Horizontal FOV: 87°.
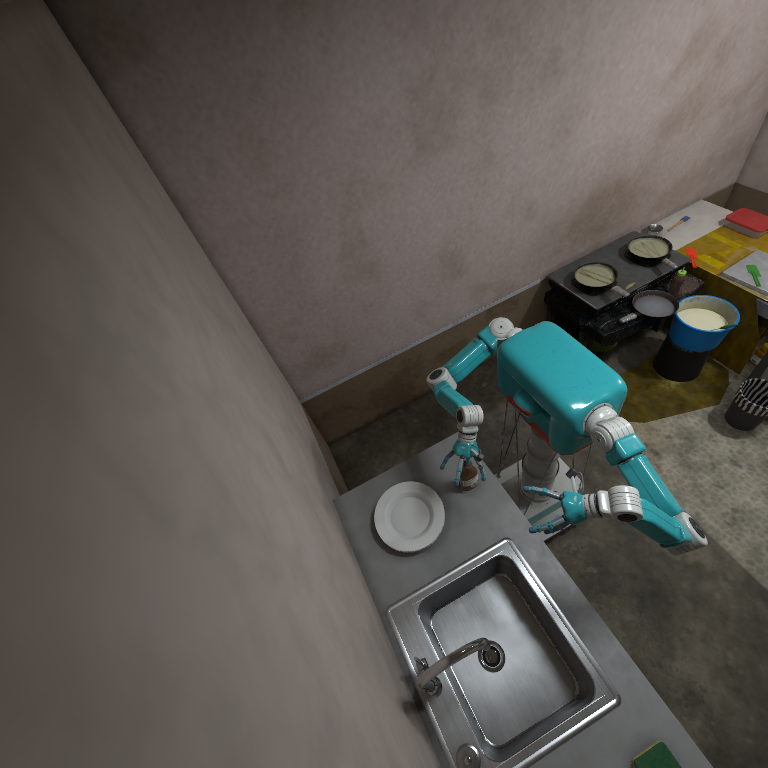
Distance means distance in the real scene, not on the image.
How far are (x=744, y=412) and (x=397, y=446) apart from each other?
203.7 cm

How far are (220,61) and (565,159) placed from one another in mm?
1737

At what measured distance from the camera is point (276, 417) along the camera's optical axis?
1379 millimetres

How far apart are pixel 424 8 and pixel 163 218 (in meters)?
1.21

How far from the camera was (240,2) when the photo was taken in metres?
1.25

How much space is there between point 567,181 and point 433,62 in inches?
42.84

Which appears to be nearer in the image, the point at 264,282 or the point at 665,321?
the point at 264,282

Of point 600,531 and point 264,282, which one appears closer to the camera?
point 264,282

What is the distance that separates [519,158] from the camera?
2.04m

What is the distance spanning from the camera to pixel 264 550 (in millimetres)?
639

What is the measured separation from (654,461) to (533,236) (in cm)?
152.1

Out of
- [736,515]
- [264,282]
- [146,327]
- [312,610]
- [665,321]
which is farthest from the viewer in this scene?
[665,321]

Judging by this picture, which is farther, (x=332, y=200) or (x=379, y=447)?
(x=379, y=447)

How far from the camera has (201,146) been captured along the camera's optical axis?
1.45 meters

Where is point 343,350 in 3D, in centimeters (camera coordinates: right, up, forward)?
(-24.0, 19.8, 239.0)

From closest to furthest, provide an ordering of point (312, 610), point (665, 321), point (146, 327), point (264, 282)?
1. point (146, 327)
2. point (312, 610)
3. point (264, 282)
4. point (665, 321)

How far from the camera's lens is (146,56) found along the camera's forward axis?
1242 mm

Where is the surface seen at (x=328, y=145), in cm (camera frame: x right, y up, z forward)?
(-22.4, 96.1, 162.5)

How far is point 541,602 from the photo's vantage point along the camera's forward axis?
1.30 metres

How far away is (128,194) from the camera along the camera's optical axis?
3.061 ft

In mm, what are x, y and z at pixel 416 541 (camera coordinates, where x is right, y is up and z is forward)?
(118, -574, 1470)

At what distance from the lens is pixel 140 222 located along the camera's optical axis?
2.990 feet

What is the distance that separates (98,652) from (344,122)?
5.905 ft
